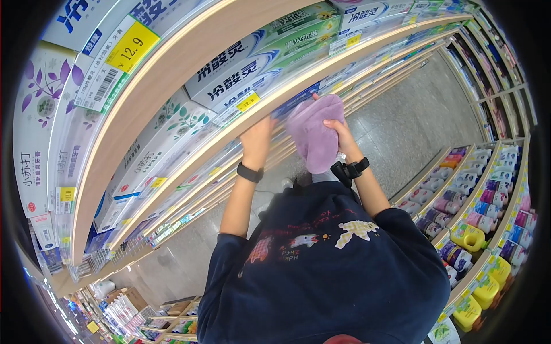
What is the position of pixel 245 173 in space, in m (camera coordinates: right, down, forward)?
(-0.060, 0.008, 0.373)

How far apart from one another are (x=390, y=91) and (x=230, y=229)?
1.833 meters

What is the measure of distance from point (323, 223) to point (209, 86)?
10.84 inches

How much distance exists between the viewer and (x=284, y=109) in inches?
15.57

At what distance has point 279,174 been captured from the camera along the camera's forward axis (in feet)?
4.936

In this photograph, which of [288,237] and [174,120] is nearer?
[174,120]

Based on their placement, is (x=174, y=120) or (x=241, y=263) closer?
(x=174, y=120)

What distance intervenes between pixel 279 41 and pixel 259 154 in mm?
244

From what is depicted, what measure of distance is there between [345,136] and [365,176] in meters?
0.108

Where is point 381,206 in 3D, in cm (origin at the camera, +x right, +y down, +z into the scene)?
(25.3, 8.6, 35.3)

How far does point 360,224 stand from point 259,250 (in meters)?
0.170

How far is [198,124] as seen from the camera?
0.244 metres

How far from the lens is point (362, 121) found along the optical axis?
132.4 cm

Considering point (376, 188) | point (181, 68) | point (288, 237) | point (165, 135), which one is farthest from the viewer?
point (376, 188)

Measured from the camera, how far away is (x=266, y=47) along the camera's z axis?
169 mm

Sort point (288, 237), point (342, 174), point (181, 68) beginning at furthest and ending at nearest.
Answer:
point (342, 174) → point (288, 237) → point (181, 68)

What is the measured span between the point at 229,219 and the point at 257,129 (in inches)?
8.23

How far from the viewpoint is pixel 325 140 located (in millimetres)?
345

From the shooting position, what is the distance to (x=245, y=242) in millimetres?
365

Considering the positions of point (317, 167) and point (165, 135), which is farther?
point (317, 167)

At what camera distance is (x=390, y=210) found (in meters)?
0.329

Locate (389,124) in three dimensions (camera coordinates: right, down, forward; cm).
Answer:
(108.8, -42.7, 136.0)

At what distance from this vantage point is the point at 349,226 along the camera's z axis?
0.247 metres
